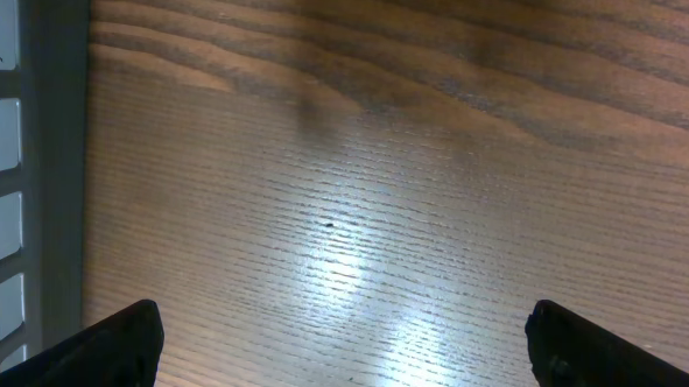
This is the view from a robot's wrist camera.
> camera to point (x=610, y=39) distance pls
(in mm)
148 millimeters
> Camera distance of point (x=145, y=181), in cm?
18.8 centimeters
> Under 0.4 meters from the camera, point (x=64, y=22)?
Yes
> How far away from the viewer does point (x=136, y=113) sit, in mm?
180 millimeters
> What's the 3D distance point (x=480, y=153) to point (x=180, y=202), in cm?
14.6 centimeters
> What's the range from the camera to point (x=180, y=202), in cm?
18.9 centimeters
